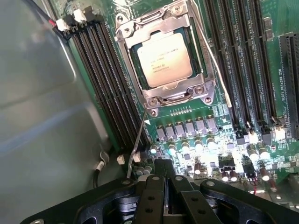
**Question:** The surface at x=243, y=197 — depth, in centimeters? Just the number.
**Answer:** 8.8

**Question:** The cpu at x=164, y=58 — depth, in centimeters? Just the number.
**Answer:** 16.4

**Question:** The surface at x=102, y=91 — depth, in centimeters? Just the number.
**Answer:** 19.9

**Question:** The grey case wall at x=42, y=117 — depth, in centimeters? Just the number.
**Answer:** 14.7

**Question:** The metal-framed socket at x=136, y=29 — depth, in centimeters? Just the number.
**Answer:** 16.3

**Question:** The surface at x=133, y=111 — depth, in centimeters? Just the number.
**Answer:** 19.7

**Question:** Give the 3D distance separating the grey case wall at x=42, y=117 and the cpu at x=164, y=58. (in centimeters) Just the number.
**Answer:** 11.4

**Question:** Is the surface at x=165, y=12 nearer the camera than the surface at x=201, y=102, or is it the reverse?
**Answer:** surface at x=165, y=12

